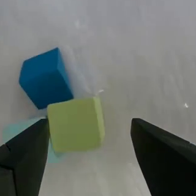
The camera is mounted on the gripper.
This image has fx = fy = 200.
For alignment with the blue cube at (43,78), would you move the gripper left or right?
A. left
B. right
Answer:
A. left
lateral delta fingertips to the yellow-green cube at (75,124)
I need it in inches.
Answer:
0.4 in left
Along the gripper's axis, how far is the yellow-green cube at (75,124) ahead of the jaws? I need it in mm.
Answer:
6 mm
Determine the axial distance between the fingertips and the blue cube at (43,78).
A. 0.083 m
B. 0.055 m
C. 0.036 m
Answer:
C. 0.036 m
